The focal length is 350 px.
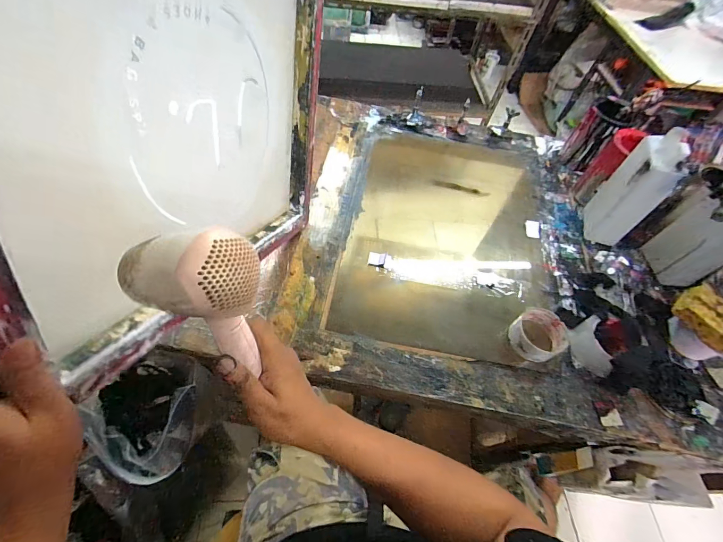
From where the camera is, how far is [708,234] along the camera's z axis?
1.966 ft

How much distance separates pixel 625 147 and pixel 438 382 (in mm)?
605

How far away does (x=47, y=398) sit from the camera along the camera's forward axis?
0.261m

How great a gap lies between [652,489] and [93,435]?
956 mm

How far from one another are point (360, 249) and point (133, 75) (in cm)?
44.8

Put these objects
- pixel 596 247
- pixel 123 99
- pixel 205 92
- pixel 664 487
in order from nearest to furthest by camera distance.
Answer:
pixel 123 99 < pixel 205 92 < pixel 664 487 < pixel 596 247

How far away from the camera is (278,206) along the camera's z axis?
2.086 feet

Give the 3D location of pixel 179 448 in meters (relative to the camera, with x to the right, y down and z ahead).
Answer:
(-0.350, 0.342, 0.667)

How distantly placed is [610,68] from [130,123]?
2.251 metres

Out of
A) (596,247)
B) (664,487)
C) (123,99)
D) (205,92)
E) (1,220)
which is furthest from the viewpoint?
(596,247)

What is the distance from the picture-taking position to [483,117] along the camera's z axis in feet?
5.499

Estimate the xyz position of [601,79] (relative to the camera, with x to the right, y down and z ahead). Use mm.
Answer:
(1263, -1006, 1827)

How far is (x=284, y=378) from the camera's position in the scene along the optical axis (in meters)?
0.332

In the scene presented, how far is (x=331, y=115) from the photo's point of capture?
0.914 metres

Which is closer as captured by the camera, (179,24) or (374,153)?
(179,24)

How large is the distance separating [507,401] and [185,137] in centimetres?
57.8

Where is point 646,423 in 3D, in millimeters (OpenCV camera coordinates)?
(457, 245, 556)

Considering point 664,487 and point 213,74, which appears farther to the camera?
point 664,487

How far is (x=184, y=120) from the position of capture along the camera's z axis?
37.2 cm

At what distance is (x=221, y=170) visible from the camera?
1.495 feet

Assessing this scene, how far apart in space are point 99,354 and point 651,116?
84.19 inches

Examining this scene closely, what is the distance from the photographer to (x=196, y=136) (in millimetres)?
395

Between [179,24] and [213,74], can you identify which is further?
[213,74]
